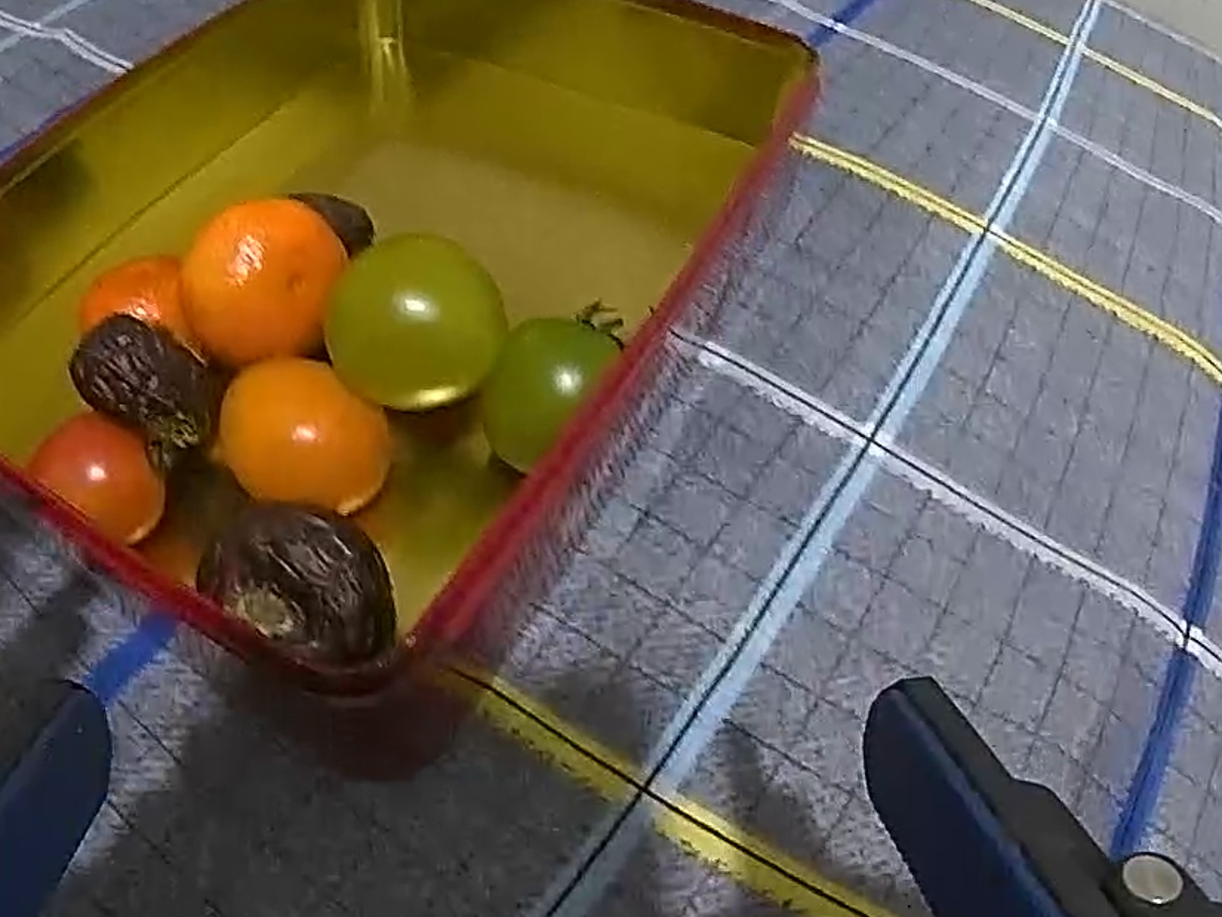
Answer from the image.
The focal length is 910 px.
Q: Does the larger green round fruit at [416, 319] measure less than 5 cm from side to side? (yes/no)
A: Yes
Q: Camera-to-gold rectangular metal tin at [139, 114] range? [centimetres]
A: About 25.8 cm.
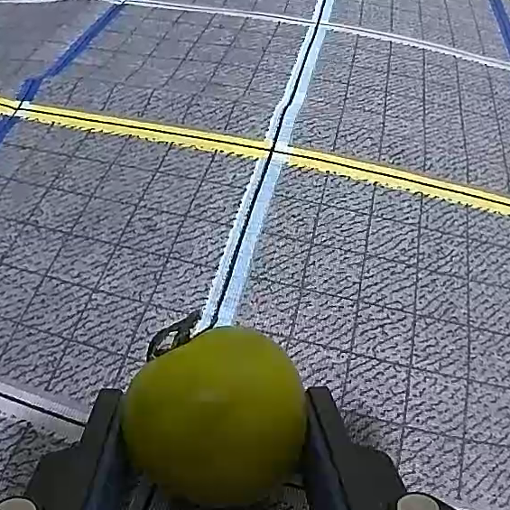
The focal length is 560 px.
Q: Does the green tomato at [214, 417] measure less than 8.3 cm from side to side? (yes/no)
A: Yes
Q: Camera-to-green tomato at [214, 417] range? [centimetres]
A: About 9.8 cm.
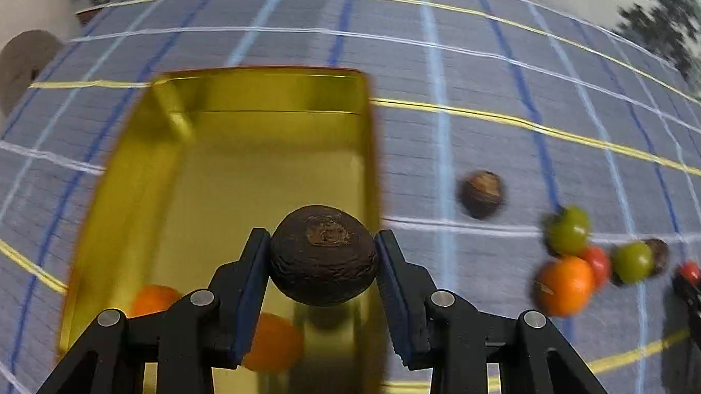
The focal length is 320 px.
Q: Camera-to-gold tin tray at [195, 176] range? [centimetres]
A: About 23.3 cm.
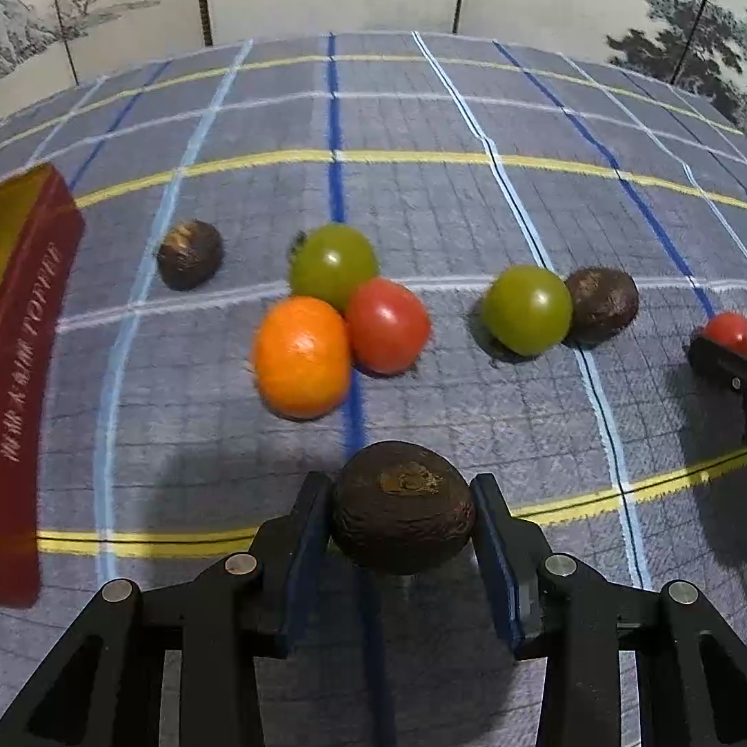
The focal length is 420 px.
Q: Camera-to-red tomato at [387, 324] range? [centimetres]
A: About 14.7 cm.
